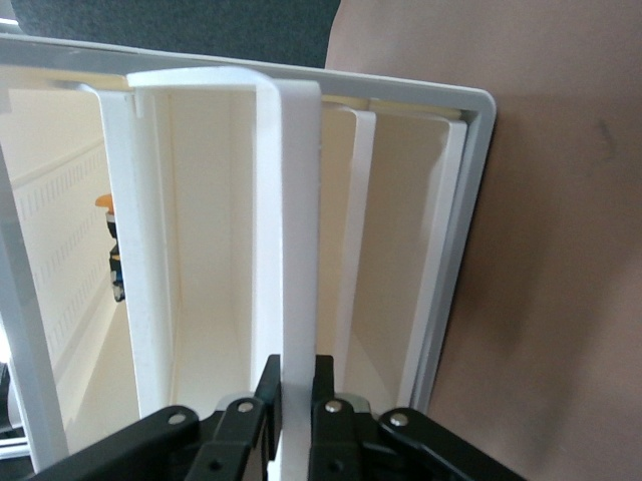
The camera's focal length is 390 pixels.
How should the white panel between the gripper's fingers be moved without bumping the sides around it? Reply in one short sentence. Hold it firmly by its edge and move it slowly, keeping it clear of the nearby walls.
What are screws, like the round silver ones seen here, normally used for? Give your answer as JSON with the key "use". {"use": "fastening parts together"}
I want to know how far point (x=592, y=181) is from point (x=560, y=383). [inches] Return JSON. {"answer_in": 4}
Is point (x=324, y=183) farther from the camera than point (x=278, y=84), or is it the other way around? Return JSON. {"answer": "point (x=324, y=183)"}
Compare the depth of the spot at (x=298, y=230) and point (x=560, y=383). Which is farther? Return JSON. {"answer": "point (x=560, y=383)"}
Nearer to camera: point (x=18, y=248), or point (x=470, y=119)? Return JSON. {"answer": "point (x=18, y=248)"}
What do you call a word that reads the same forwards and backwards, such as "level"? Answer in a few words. A palindrome
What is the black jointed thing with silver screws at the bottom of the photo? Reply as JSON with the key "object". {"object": "robot gripper"}
